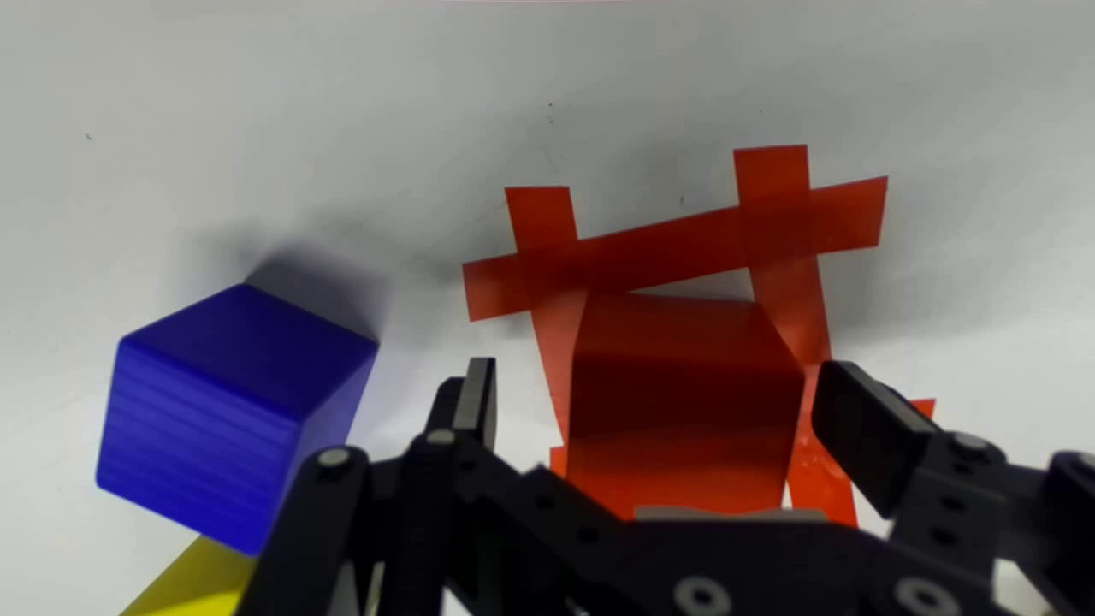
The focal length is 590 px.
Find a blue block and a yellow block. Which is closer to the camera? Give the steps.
Blue block: pixel (241, 375), depth ≈ 15.0 cm
Yellow block: pixel (199, 584), depth ≈ 17.7 cm
Compare the depths: 15.0 < 17.7
Closer: blue block
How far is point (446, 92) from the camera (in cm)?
16.3
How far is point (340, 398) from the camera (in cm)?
17.1
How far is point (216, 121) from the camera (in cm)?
17.4
